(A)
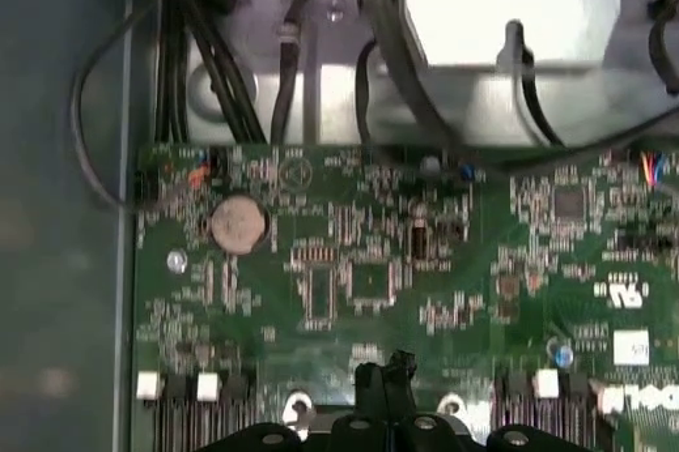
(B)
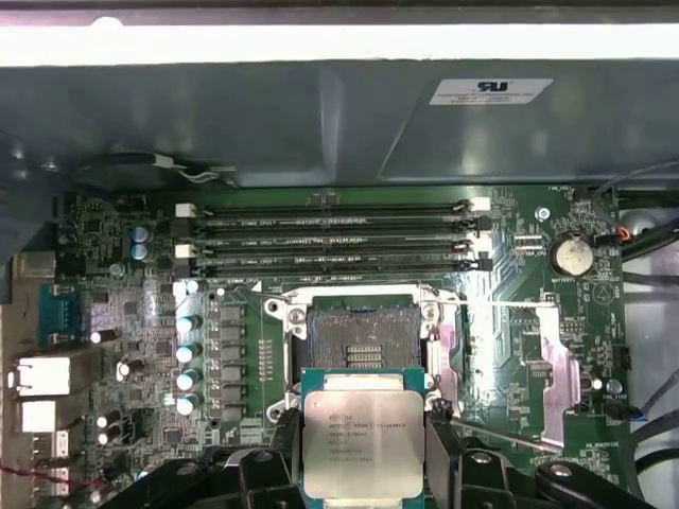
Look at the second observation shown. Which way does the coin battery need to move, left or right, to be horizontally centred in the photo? left
